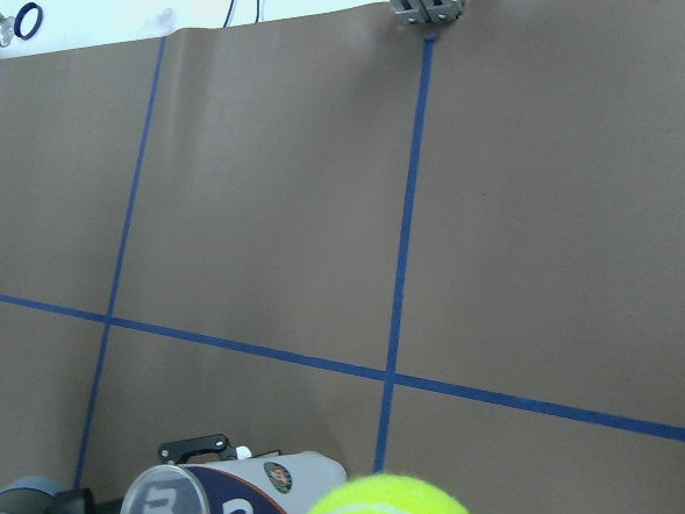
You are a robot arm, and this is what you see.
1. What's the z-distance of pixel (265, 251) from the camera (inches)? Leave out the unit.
24
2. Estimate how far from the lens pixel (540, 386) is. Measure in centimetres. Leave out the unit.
46
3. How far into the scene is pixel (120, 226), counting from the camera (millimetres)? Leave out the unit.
726
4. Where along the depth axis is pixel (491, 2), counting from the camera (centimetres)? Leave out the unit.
54
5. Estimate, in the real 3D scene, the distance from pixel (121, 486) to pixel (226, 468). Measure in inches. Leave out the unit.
13
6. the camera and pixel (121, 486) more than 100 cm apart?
No.
